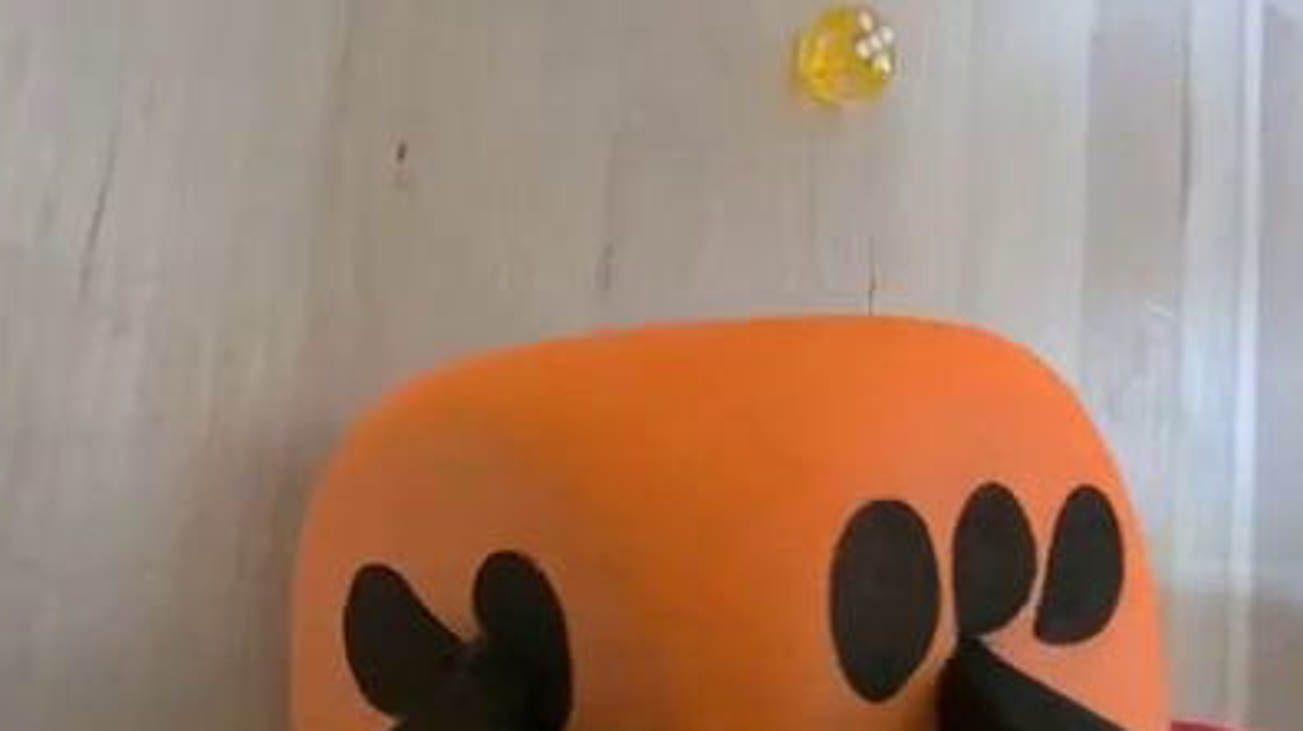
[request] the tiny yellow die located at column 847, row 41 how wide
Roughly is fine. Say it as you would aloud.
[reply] two centimetres
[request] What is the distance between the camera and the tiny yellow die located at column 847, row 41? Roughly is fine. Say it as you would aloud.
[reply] twenty centimetres
